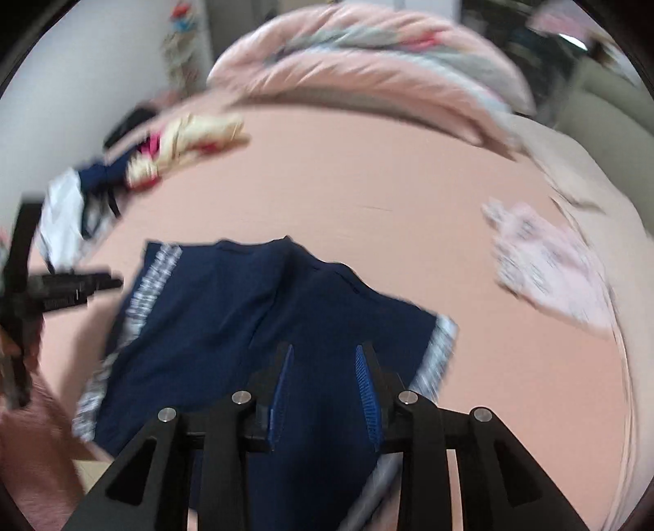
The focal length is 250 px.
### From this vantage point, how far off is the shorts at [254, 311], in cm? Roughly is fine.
Close to 22 cm.

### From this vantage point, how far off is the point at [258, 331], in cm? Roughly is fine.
Close to 21 cm.

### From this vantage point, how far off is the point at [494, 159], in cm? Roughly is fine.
Close to 43 cm.

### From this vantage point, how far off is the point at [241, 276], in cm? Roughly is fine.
Close to 25 cm.

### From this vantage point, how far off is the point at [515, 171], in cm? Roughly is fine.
Close to 41 cm.

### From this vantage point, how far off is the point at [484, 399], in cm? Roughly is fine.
Close to 17 cm.

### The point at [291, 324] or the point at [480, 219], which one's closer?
The point at [291, 324].

